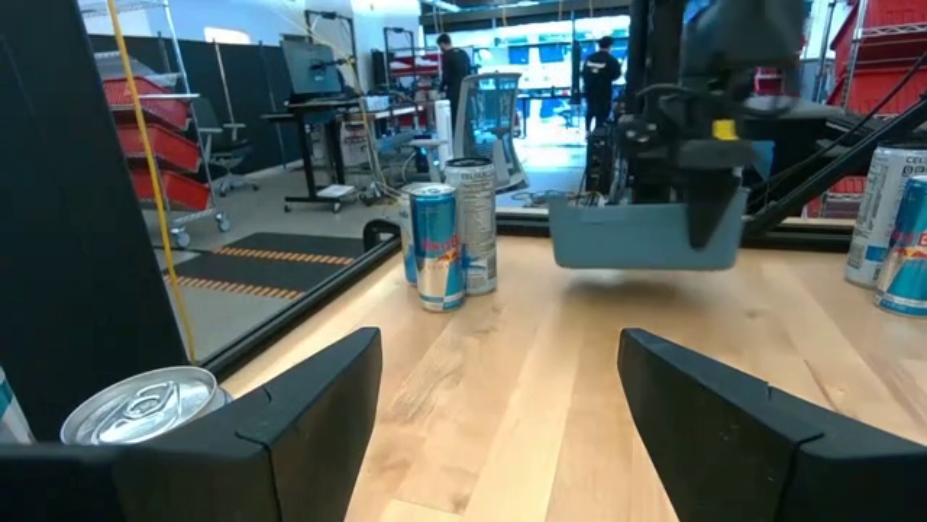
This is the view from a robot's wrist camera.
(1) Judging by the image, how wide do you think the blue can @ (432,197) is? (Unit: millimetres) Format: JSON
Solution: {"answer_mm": 53}
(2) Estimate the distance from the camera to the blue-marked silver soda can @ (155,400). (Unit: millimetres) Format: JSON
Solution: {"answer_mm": 200}
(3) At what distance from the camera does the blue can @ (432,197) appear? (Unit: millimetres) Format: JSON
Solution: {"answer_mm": 525}
